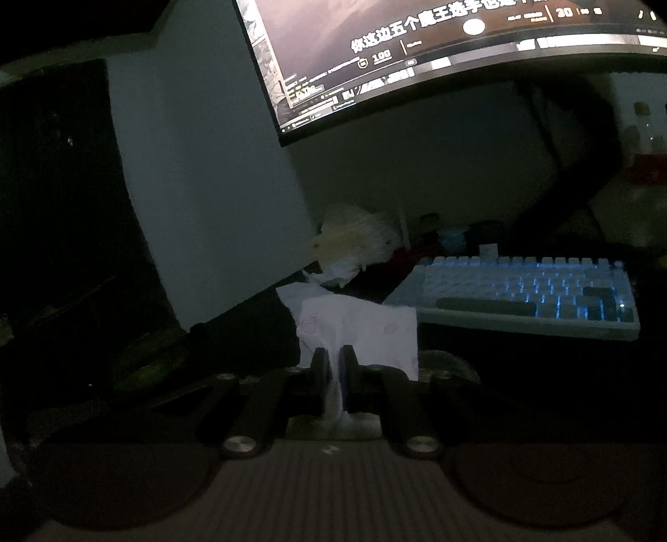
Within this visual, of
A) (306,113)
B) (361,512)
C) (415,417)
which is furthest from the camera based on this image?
(306,113)

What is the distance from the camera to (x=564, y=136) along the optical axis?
36.1 cm

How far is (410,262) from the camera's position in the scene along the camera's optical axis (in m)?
0.483

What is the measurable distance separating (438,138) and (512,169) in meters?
0.149

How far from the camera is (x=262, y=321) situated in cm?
47.1

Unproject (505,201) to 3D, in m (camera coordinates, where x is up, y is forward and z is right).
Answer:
(0.137, 0.480, 0.309)

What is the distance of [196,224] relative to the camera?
1.082m

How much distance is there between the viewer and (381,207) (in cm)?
66.2

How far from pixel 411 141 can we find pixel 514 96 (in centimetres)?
22.4

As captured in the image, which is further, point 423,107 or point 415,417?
point 423,107

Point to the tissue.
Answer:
[362, 329]

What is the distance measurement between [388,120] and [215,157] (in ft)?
2.100

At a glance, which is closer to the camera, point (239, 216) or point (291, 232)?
point (291, 232)

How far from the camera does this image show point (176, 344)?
16.05 inches

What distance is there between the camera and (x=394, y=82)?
0.283 m

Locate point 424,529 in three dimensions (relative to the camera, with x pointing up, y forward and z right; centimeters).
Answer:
(-3.7, 3.3, 1.4)

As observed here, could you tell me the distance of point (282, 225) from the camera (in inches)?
34.86

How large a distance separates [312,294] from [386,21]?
365 mm
